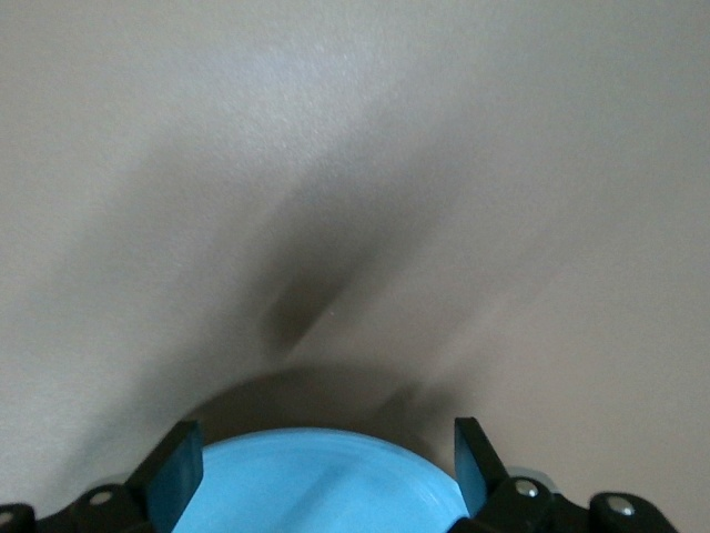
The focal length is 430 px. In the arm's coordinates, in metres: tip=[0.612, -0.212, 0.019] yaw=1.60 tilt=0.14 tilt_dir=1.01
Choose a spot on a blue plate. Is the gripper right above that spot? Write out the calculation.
Blue plate: pixel (280, 480)
Where the gripper would land: (325, 391)
Error right in the picture ~ -0.021 m
Error up in the picture ~ -0.039 m
Picture right, in the arm's axes = (cos(yaw), sin(yaw)) = (cos(1.60), sin(1.60)) = (-0.029, 1.000)
Picture up, in the arm's axes = (-sin(yaw), cos(yaw)) = (-1.000, -0.029)
Move = error right * picture right + error up * picture up = -0.021 * (-0.029, 1.000) + (-0.039) * (-1.000, -0.029) = (0.040, -0.020) m
Goal = tip + move = (0.612, -0.212) + (0.040, -0.020) = (0.652, -0.232) m
Length of the move = sqrt(0.040**2 + (-0.020)**2) = 0.045 m
Lined up (within 0.02 m)? 0.045 >= 0.02, so no
